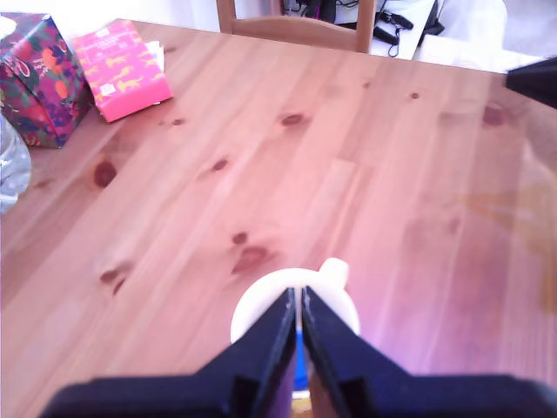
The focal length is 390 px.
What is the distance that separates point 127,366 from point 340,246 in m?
0.214

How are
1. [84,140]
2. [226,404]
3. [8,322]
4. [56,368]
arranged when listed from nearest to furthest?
[226,404]
[56,368]
[8,322]
[84,140]

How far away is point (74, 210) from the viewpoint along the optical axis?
0.439 metres

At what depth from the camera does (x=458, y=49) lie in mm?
1089

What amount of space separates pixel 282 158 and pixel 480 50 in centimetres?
90.9

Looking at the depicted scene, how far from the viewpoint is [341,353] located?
0.275 feet

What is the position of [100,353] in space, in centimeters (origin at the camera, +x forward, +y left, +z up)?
(34.0, 15.5, -12.2)

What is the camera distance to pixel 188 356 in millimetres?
330

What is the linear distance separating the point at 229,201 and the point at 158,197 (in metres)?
0.082

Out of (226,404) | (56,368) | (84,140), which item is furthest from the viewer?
(84,140)

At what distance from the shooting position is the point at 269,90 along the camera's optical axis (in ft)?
1.728

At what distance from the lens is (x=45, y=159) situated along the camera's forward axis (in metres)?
0.493

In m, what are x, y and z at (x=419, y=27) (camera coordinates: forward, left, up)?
(1.190, -0.418, 0.558)

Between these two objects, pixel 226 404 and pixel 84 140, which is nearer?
pixel 226 404

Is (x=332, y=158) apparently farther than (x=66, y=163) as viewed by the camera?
No

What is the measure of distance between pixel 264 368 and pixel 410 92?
1.583ft

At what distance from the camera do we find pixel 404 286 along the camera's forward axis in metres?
0.346

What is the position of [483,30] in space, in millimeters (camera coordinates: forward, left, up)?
(1384, -709, 637)

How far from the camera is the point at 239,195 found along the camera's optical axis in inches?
16.80

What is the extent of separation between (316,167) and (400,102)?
146 millimetres

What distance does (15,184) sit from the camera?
44.9 cm

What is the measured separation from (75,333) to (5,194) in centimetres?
19.9
